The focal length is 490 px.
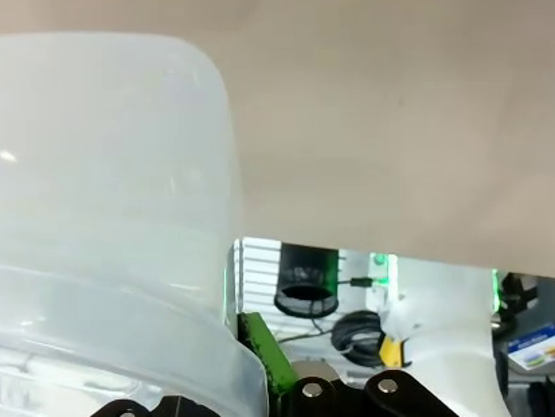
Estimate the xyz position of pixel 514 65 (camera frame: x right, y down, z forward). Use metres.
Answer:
(0.149, -0.090, 0.273)

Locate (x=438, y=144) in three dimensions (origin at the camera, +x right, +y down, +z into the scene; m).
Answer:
(0.113, -0.045, 0.328)

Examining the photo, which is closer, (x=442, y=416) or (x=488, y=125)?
(x=442, y=416)

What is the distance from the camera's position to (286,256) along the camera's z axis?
2.025 feet

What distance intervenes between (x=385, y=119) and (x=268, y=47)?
91 millimetres

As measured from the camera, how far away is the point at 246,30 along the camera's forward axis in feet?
0.899

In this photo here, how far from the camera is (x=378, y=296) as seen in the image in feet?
2.043

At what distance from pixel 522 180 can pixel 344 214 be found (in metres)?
0.145

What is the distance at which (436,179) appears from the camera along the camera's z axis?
1.159 ft

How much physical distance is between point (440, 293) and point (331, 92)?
32.2 cm

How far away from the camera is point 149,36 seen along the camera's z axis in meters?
0.279

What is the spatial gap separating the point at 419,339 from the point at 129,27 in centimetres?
42.4

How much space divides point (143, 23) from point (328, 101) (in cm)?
12.6

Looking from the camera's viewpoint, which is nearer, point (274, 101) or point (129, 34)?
point (129, 34)

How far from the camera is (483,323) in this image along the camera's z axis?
20.18 inches

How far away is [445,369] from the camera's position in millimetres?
472

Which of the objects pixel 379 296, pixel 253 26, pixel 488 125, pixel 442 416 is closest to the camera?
pixel 442 416

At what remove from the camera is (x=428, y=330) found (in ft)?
1.675

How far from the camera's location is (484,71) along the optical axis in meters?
0.280

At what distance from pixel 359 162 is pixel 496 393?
31.1cm

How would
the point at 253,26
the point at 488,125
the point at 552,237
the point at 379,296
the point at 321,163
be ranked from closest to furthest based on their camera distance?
the point at 253,26 → the point at 488,125 → the point at 321,163 → the point at 552,237 → the point at 379,296

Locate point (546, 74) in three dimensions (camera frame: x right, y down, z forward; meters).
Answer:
(0.174, -0.086, 0.274)

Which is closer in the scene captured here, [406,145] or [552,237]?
[406,145]
